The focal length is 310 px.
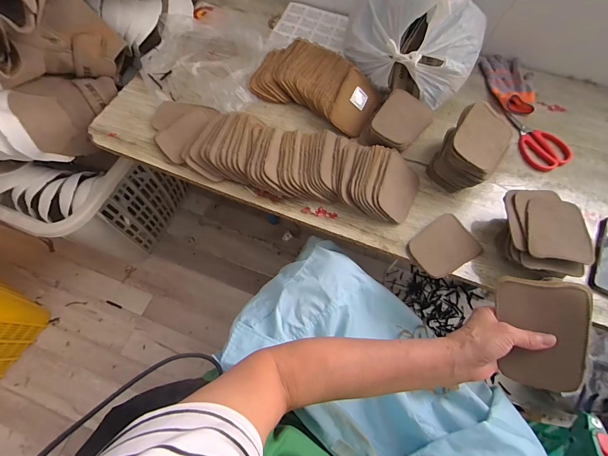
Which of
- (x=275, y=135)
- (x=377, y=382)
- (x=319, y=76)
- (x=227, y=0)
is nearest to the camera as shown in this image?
(x=377, y=382)

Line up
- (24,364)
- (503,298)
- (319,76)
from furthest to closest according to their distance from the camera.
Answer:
1. (24,364)
2. (319,76)
3. (503,298)

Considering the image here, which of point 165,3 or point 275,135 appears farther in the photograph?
point 165,3

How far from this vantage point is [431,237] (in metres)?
0.56

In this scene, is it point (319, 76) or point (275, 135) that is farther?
point (319, 76)

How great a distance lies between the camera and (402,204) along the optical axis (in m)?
0.58

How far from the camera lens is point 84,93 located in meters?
0.69

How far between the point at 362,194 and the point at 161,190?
719 millimetres

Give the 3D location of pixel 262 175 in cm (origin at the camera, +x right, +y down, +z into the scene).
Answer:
(-7.4, -9.4, 55.6)

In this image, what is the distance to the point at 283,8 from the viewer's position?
0.86 metres

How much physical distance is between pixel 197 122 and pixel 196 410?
56.7 centimetres

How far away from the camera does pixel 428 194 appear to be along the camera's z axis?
620mm

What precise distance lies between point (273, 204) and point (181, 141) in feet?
0.76

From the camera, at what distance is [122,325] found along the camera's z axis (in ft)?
3.34

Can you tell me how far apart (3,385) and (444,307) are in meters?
1.43

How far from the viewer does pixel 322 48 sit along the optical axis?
0.70m

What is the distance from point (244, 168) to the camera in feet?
1.85

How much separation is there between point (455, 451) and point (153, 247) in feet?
3.48

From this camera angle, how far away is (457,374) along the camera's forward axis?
0.34 meters

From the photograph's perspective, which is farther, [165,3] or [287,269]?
[165,3]

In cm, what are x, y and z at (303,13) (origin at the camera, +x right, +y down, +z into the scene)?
(-0.1, -57.3, 84.3)

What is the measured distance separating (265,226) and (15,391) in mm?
925

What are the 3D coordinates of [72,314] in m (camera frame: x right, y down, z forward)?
(-0.774, 0.291, 1.037)
